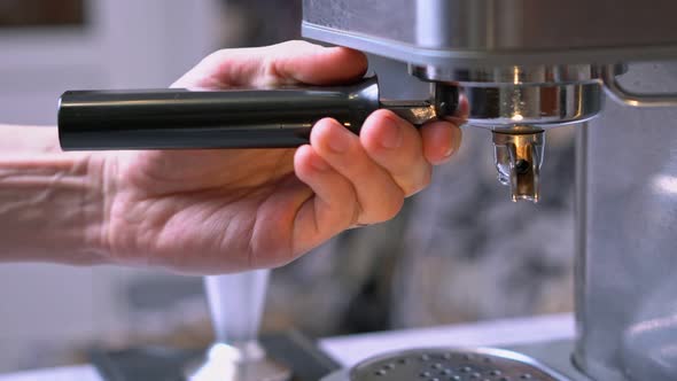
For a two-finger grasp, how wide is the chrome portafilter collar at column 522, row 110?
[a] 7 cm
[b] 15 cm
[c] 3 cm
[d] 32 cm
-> a
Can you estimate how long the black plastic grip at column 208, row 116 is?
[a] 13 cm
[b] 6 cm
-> a
